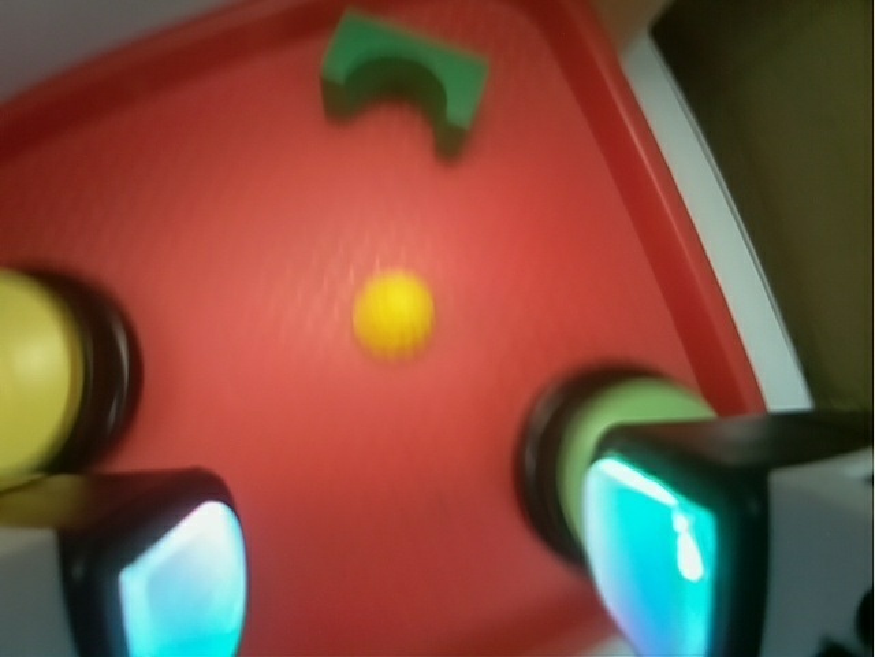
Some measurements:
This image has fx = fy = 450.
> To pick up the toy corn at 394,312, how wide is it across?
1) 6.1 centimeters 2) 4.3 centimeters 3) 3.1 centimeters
3
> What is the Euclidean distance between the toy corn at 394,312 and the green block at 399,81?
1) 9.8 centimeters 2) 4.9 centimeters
1
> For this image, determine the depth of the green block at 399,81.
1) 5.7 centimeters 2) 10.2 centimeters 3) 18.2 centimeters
3
